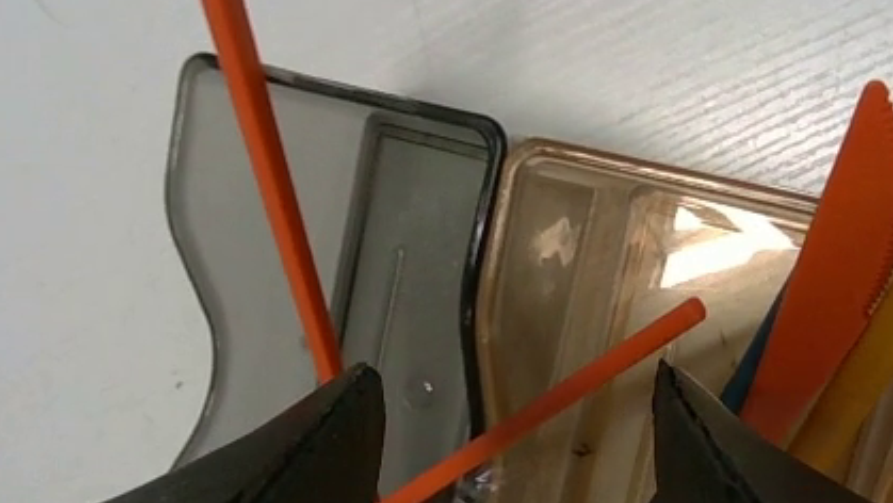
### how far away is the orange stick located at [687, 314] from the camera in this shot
Roughly 13.5 cm

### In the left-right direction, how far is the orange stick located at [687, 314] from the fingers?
Right by 2.8 cm

